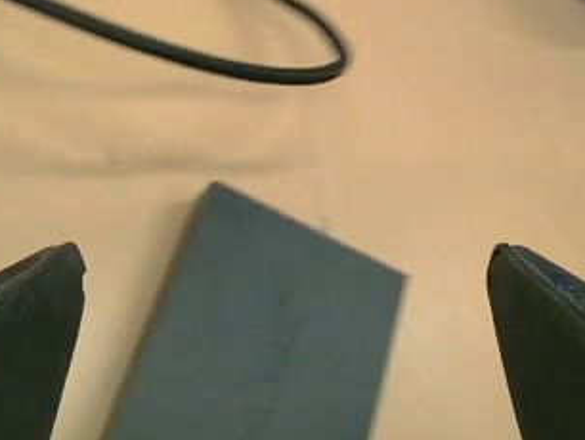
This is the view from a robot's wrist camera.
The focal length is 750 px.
**How far away from the viewer does the surface at (85, 211) sit? (Unit: centimeters)**
30.6

**Which has the larger distance to the camera, the surface at (541, 278) or the surface at (228, 94)?**
surface at (228, 94)

**How far is the surface at (106, 261) from where the picture was taken? (Unit: centimeters)**
30.4

**Would the surface at (320, 393) be more than 62 cm from the camera in this shot? Reply YES or NO.**
NO

**How far from the camera would you say the surface at (383, 396) is? (Unit: centimeters)**
33.8

**what depth is the surface at (56, 111) at
(Unit: centimeters)**
31.4

